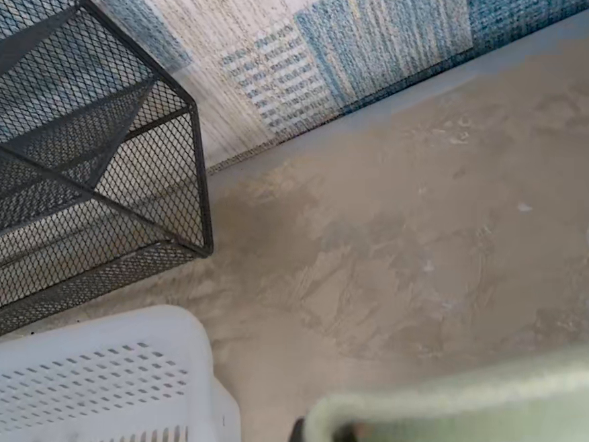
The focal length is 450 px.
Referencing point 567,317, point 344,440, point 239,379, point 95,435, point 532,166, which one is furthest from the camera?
point 95,435

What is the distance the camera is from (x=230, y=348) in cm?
36.6

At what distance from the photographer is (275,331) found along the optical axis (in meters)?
0.356

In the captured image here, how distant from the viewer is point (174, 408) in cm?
35.6

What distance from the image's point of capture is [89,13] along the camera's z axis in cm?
26.0

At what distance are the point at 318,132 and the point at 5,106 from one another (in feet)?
0.819

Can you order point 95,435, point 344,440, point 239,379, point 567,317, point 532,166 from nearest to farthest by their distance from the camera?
1. point 344,440
2. point 567,317
3. point 532,166
4. point 239,379
5. point 95,435

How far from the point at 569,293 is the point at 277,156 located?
25.0cm

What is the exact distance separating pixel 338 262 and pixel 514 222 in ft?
0.427

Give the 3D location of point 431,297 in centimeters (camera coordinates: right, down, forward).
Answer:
(9.4, 4.7, 31.6)

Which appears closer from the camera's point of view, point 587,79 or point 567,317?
point 567,317

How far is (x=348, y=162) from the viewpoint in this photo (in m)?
0.378

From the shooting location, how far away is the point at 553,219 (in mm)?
297

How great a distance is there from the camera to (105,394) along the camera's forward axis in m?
0.347

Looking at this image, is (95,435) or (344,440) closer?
(344,440)

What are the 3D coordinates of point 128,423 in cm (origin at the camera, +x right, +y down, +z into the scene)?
(-12.0, 13.4, 37.1)

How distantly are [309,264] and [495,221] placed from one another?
141 mm

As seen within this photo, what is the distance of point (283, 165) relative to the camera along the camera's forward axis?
405 mm

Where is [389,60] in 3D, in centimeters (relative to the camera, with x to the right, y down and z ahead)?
(8.2, -13.2, 37.3)

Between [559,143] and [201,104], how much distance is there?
283 mm

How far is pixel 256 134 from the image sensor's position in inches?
16.67

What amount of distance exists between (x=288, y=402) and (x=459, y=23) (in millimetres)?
303

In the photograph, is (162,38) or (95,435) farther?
(95,435)
